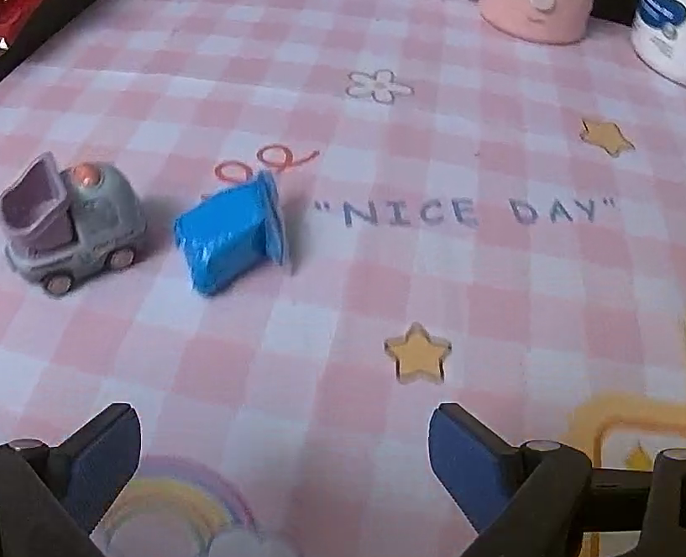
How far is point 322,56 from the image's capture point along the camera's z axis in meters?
0.39

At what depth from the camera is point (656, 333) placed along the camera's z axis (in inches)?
9.98

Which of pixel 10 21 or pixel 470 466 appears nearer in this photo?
pixel 470 466

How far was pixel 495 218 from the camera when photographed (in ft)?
0.96

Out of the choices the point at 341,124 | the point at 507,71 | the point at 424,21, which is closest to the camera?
the point at 341,124

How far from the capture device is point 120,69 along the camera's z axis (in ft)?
1.21

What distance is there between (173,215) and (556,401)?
18.6 cm

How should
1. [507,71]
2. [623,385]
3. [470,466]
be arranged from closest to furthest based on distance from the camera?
[470,466], [623,385], [507,71]

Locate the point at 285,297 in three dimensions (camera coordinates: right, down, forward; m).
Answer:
(-0.023, 0.008, 0.256)

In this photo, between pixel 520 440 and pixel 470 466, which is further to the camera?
pixel 520 440

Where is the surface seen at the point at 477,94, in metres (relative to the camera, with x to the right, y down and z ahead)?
(0.083, -0.110, 0.364)

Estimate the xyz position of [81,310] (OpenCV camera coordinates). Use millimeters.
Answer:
(-108, 14, 244)

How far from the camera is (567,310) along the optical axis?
259 millimetres

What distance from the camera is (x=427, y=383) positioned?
9.17 inches

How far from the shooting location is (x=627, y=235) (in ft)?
0.96

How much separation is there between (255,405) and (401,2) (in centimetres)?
34.9

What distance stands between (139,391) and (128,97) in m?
0.20

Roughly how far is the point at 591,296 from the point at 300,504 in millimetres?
156

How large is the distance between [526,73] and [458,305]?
0.682ft

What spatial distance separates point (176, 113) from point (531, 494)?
30.8 centimetres

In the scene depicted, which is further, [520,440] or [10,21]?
[10,21]

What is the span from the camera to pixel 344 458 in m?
0.21

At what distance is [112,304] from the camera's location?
0.25 metres
